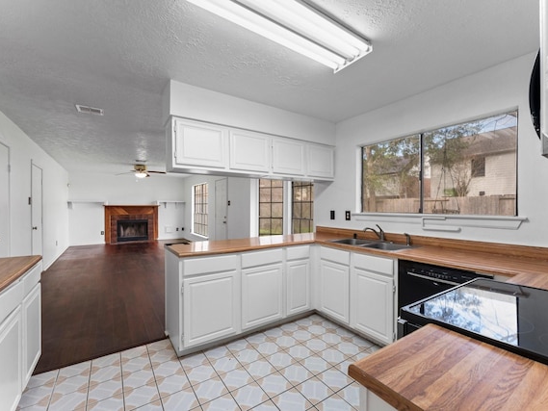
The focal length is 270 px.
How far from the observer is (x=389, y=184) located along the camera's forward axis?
9.75ft

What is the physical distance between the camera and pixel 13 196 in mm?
3317

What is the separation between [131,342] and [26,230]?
2803 millimetres

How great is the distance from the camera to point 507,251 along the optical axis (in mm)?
2030

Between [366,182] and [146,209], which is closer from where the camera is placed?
[366,182]

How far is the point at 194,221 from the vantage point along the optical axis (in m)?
8.92

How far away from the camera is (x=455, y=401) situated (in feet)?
1.75

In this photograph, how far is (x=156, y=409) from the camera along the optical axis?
1632 millimetres

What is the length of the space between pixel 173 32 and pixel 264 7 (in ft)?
2.06

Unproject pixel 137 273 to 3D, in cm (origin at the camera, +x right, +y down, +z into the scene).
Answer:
(-245, 122, 475)

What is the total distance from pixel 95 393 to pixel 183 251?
1064 millimetres

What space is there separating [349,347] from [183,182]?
28.4 feet

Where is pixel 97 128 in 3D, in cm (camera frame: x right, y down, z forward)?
(-246, -108, 371)

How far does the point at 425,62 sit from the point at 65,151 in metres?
5.98

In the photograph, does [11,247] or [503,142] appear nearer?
[503,142]

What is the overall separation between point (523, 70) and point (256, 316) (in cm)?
290

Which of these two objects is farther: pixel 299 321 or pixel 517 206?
pixel 299 321

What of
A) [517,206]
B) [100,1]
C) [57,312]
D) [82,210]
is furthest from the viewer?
[82,210]

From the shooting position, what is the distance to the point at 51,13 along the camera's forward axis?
1.50 meters

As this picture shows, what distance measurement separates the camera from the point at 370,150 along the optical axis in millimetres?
3199

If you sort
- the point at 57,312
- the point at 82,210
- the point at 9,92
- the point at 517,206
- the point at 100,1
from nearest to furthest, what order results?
the point at 100,1 < the point at 517,206 < the point at 9,92 < the point at 57,312 < the point at 82,210

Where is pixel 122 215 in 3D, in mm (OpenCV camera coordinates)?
(-4877, 310, 8564)

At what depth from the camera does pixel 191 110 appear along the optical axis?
7.81ft
